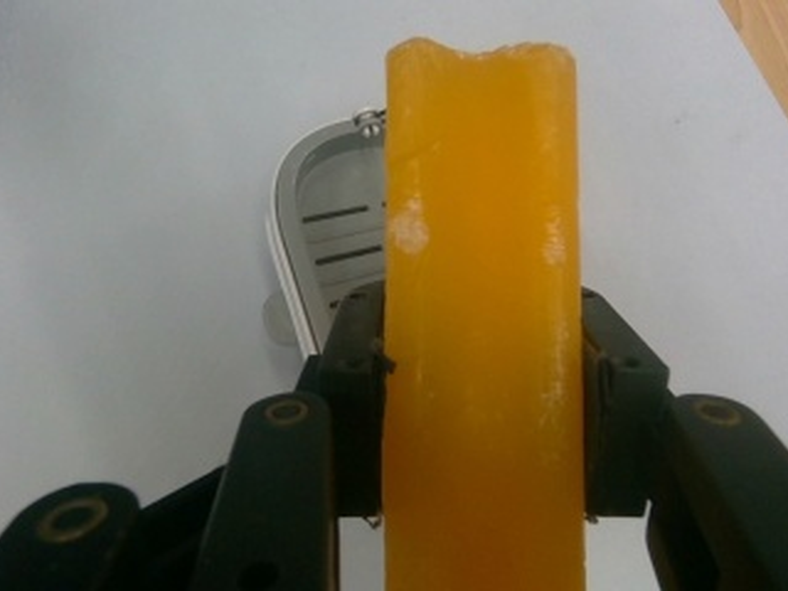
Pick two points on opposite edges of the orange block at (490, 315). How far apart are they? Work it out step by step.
Actual span ≈ 3.0 cm
Edge pixels: (385, 315), (579, 315)
Span in the image = 579 - 385 = 194 px
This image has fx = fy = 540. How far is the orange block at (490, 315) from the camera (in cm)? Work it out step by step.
Depth = focal length · actual span / span in the image = 540 · 3.0 / 194 = 8.4 cm
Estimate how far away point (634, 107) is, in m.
0.26
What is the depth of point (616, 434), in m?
0.08
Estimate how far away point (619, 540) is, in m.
0.22
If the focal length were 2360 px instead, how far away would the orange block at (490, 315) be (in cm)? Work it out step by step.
Depth = focal length · actual span / span in the image = 2360 · 3.0 / 194 = 36.5 cm
